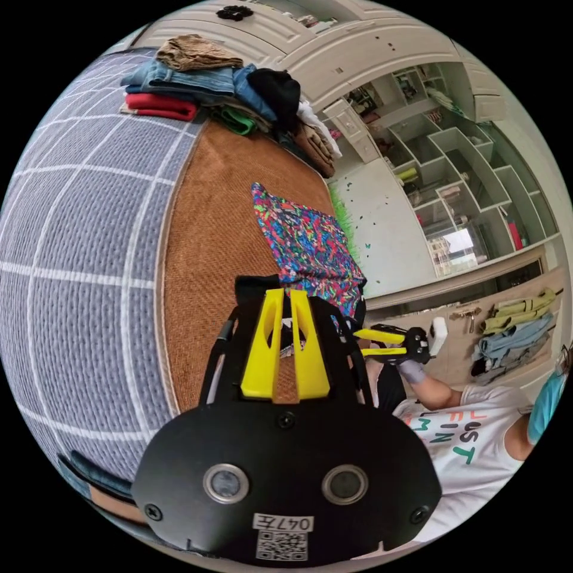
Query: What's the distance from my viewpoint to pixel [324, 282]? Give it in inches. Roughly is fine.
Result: Roughly 29in.
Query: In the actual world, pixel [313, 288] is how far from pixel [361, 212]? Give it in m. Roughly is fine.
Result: Roughly 2.27m in a straight line.
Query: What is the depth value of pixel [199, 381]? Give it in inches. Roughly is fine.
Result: Approximately 12in.
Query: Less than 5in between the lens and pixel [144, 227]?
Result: Nope.
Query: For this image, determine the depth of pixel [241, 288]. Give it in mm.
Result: The camera is 449mm from pixel [241, 288].
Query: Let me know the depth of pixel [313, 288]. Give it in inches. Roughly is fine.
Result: 27in or so.
